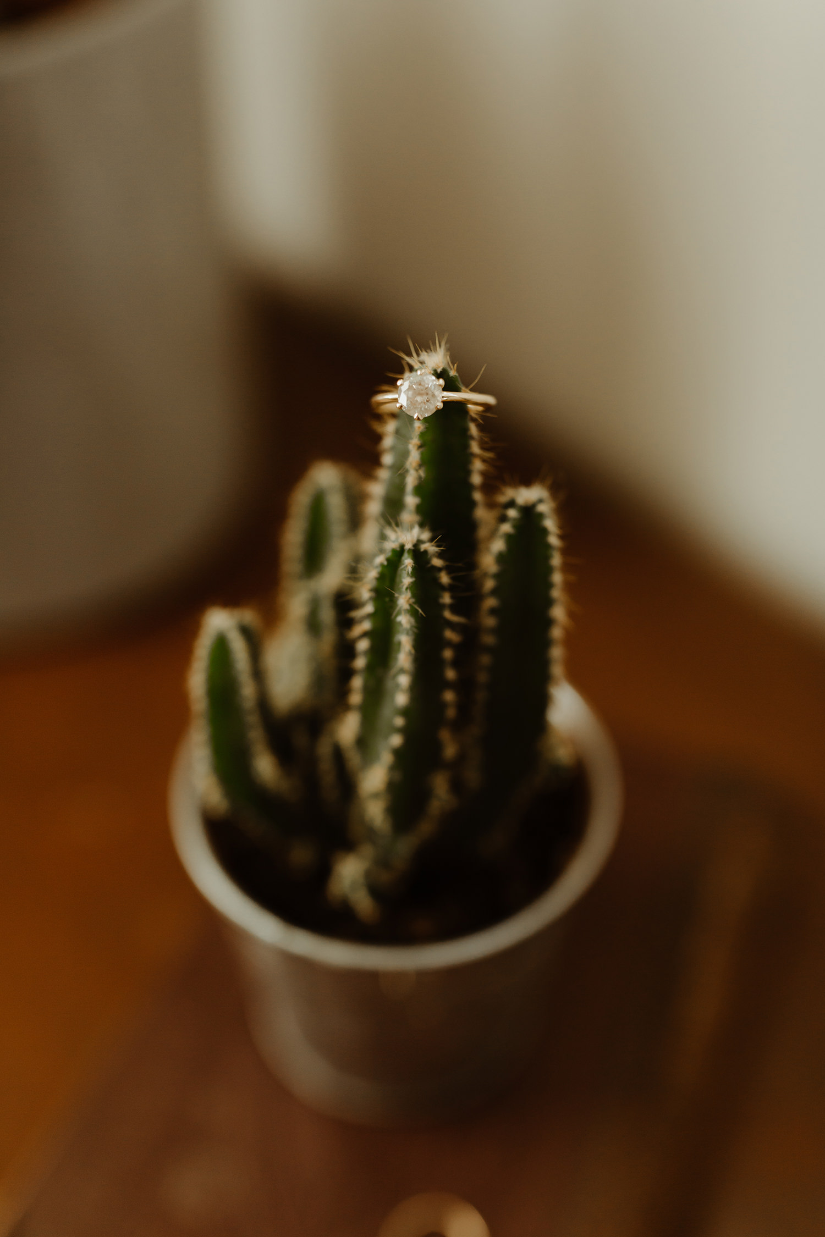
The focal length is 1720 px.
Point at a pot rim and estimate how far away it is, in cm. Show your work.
Position in the image: (433, 950)
Opposite edges: (210, 902), (615, 828)
Size in pixels = sqrt((615 - 210)^2 + (902 - 828)^2) = 412 px
Real size ≈ 7.4 cm
Distance = focal length * real size / size in pixels = 1720 * 7.4 / 412 = 30.9 cm
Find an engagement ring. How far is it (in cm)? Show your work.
Position in the image: (427, 396)
Opposite edges: (374, 395), (495, 398)
Size in pixels = sqrt((495 - 374)^2 + (398 - 395)^2) = 121 px
Real size ≈ 1.8 cm
Distance = focal length * real size / size in pixels = 1720 * 1.8 / 121 = 25.6 cm
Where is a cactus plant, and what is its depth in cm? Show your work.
Position in the image: (392, 674)
Opposite edges: (338, 922), (446, 353)
Size in pixels = sqrt((446 - 338)^2 + (922 - 353)^2) = 579 px
Real size ≈ 10.2 cm
Distance = focal length * real size / size in pixels = 1720 * 10.2 / 579 = 30.3 cm
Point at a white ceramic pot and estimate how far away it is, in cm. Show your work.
Position in the image: (403, 992)
Opposite edges: (255, 1037), (608, 855)
Size in pixels = sqrt((608 - 255)^2 + (1037 - 855)^2) = 397 px
Real size ≈ 7.5 cm
Distance = focal length * real size / size in pixels = 1720 * 7.5 / 397 = 32.5 cm
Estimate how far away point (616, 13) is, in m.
0.425
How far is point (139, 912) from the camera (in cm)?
41.7
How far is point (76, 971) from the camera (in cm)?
40.4
